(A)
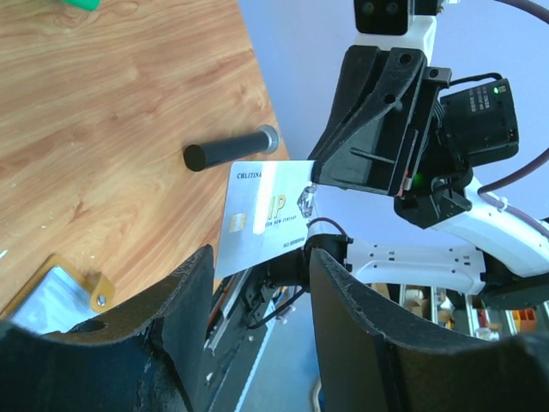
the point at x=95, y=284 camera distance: 34 centimetres
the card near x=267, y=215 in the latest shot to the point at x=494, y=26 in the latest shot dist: 64 centimetres
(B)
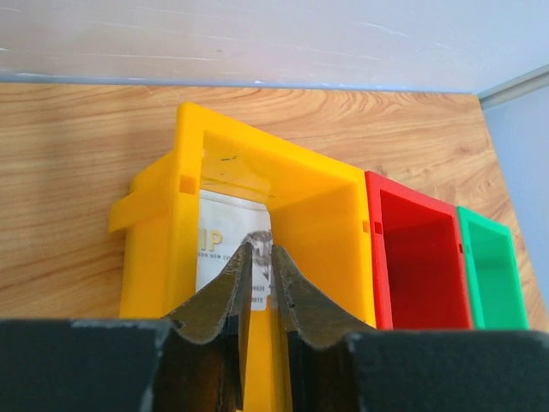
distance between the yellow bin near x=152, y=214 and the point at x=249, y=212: 9 centimetres
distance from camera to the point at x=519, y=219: 69 centimetres
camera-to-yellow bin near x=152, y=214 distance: 15 centimetres
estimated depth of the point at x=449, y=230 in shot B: 29 centimetres
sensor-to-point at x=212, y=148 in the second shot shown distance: 16 centimetres
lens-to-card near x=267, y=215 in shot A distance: 19 centimetres
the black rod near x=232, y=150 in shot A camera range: 53 centimetres
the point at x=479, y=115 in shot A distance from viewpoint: 31 centimetres
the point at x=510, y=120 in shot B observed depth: 68 centimetres
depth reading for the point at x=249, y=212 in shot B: 23 centimetres
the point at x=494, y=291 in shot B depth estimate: 36 centimetres
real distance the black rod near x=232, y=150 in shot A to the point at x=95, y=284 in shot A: 27 centimetres
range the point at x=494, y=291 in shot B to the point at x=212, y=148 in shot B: 33 centimetres
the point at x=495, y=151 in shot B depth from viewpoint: 66 centimetres
